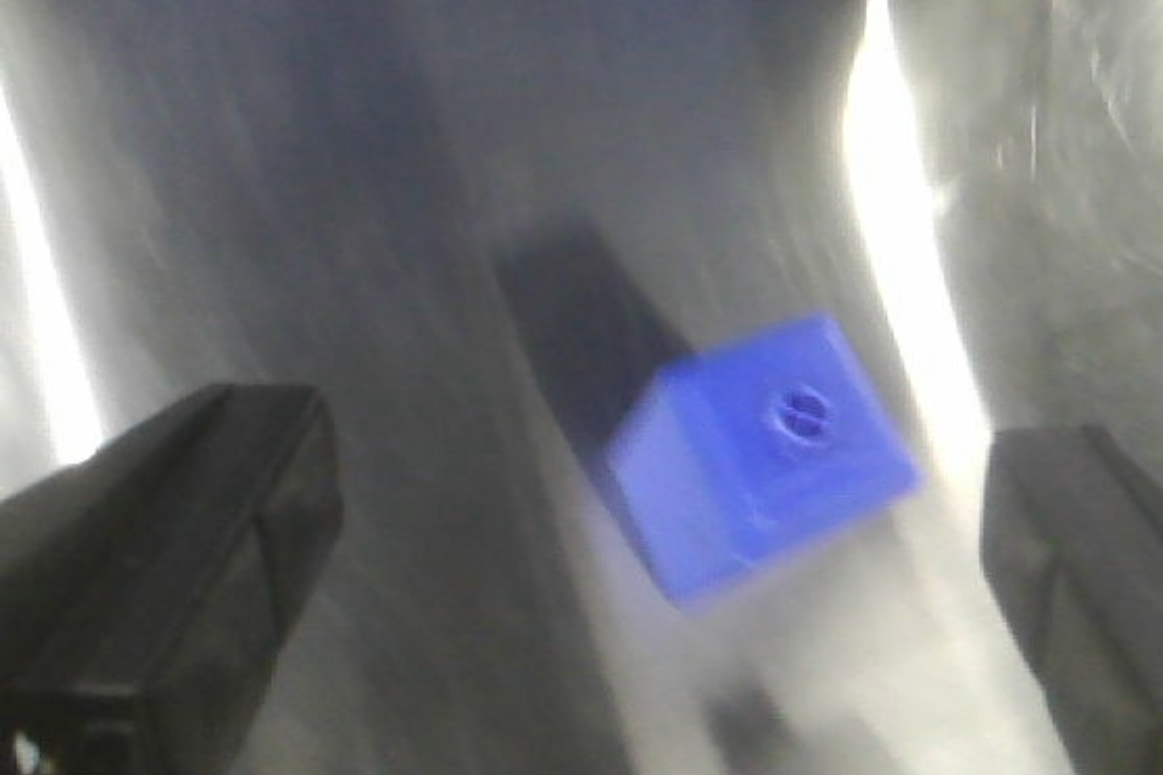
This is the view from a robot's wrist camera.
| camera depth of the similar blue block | 213 millimetres |
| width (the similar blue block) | 44 millimetres |
